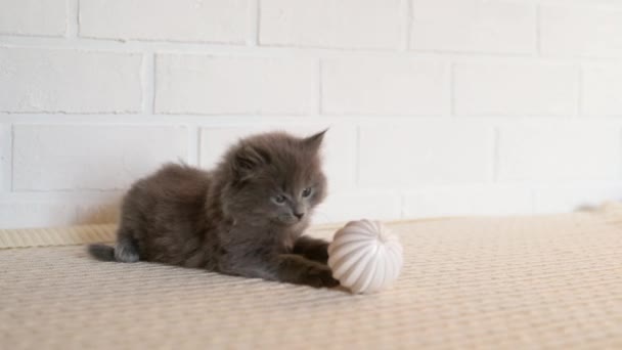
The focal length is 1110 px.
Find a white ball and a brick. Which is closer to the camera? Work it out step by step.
White ball: pixel (365, 256), depth ≈ 102.6 cm
Brick: pixel (91, 156), depth ≈ 135.1 cm
Compare the depths: 102.6 < 135.1
Closer: white ball
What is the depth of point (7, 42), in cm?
129.5
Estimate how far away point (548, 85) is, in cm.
157.6
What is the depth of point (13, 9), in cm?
129.1
